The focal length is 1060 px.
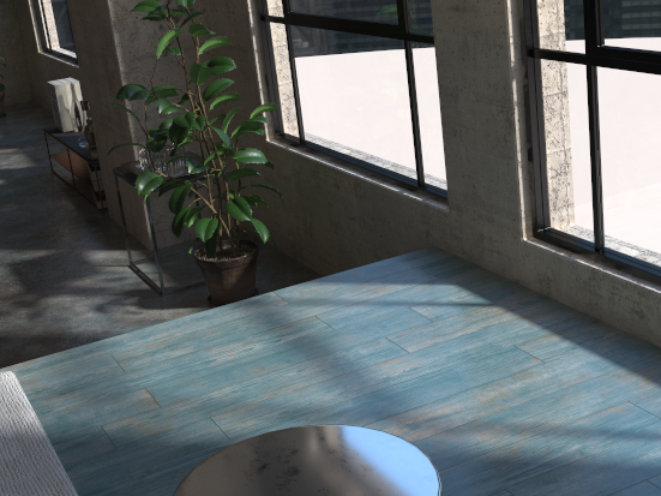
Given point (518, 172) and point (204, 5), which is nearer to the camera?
point (518, 172)

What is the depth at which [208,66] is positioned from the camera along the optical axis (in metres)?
4.72

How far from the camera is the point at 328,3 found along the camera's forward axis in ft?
15.5

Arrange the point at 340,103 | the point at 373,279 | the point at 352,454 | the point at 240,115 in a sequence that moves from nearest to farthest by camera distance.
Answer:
1. the point at 352,454
2. the point at 373,279
3. the point at 340,103
4. the point at 240,115

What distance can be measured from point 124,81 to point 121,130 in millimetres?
351

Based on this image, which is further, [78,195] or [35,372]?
[78,195]

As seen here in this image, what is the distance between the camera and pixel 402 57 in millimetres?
4262

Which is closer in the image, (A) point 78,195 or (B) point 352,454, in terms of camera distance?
(B) point 352,454

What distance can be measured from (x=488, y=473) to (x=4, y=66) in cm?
1009

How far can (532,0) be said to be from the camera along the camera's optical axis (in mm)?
3428

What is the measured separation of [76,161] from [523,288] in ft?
16.4

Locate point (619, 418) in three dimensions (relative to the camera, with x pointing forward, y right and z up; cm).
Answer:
(282, 75, -44)

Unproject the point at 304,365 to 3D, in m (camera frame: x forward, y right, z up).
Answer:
(3.34, -0.08, -0.37)

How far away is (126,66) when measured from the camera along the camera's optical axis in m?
5.78

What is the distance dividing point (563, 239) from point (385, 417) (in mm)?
997

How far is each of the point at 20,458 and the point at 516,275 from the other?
180cm

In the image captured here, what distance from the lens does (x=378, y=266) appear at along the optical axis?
4112mm

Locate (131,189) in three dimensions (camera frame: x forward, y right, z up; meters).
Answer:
(6.17, -1.17, 0.34)

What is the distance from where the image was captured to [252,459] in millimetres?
1870

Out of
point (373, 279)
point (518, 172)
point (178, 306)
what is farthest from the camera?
point (178, 306)

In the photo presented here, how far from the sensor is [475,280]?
3858 millimetres

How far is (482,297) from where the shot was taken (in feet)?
12.1

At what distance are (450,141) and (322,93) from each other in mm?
1223
